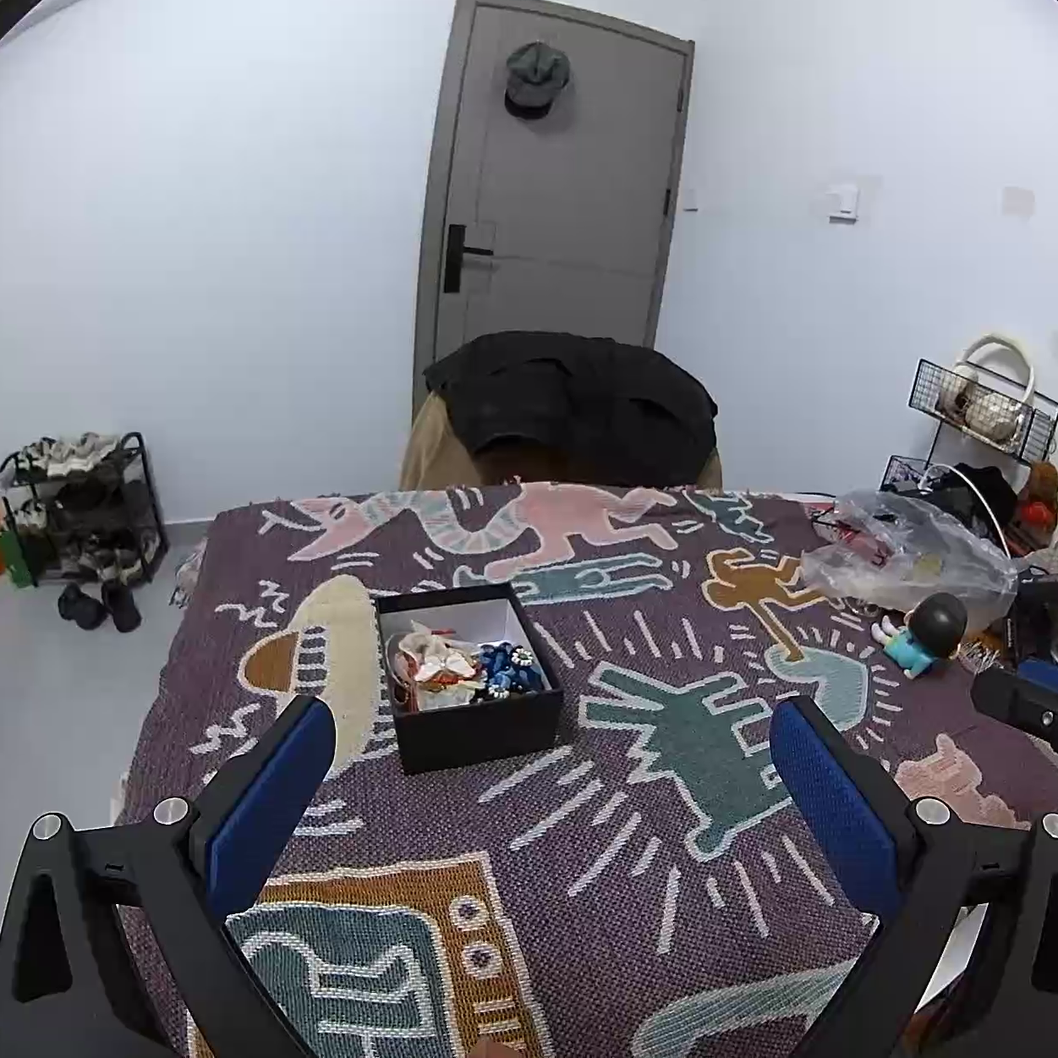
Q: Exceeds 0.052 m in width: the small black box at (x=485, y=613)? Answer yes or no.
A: yes
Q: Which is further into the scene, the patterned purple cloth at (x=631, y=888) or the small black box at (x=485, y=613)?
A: The small black box is more distant.
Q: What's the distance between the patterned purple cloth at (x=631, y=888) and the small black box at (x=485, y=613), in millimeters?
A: It's about 231 mm.
